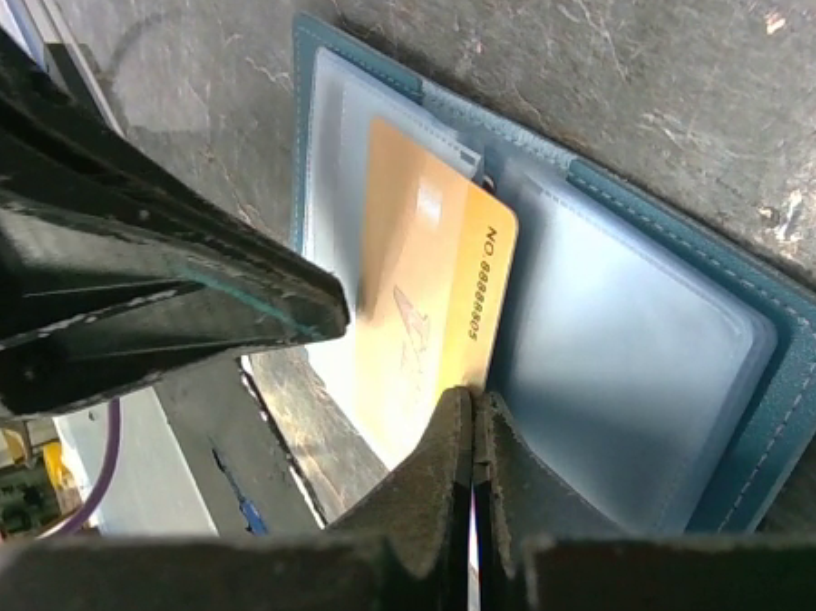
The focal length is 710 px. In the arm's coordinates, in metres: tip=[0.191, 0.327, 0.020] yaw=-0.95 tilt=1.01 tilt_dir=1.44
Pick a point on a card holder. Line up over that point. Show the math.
Card holder: at (726, 490)
Spot straight below the gripper: (516, 391)
Offset right in the image ≈ 0.055 m
Offset up in the image ≈ -0.001 m
Image right, in the arm's axes = (cos(yaw), sin(yaw)) = (cos(-0.95), sin(-0.95)) = (0.582, -0.813)
Image up, in the arm's axes = (-sin(yaw), cos(yaw)) = (0.813, 0.582)
Move = offset right × image right + offset up × image up = 0.055 × (0.582, -0.813) + (-0.001) × (0.813, 0.582) = (0.031, -0.045) m
Goal = tip + move = (0.191, 0.327) + (0.031, -0.045) = (0.222, 0.282) m
Distance to move = √(0.031² + (-0.045)²) = 0.055 m
Lined up before moving (within 0.02 m)? 0.055 ≥ 0.02, so no
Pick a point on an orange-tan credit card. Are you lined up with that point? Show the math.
Orange-tan credit card: at (439, 236)
Spot straight below the gripper: (516, 391)
Offset right in the image ≈ -0.009 m
Offset up in the image ≈ 0.034 m
Image right, in the arm's axes = (cos(yaw), sin(yaw)) = (cos(-0.95), sin(-0.95)) = (0.582, -0.813)
Image up, in the arm's axes = (-sin(yaw), cos(yaw)) = (0.813, 0.582)
Move = offset right × image right + offset up × image up = -0.009 × (0.582, -0.813) + 0.034 × (0.813, 0.582) = (0.022, 0.027) m
Goal = tip + move = (0.191, 0.327) + (0.022, 0.027) = (0.213, 0.354) m
Distance to move = √(0.022² + 0.027²) = 0.035 m
Lined up (within 0.02 m)? 0.035 ≥ 0.02, so no
